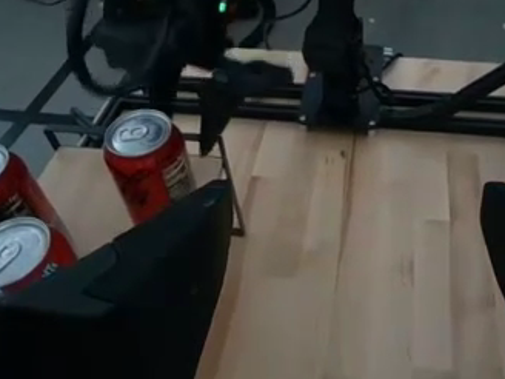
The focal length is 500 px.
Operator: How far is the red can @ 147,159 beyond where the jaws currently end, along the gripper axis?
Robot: Looks like 0.28 meters.
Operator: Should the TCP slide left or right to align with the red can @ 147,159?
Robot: From what I can see, left.
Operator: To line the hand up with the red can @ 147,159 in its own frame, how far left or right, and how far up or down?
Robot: It's 0.15 meters to the left and 0.12 meters down in the gripper's frame.
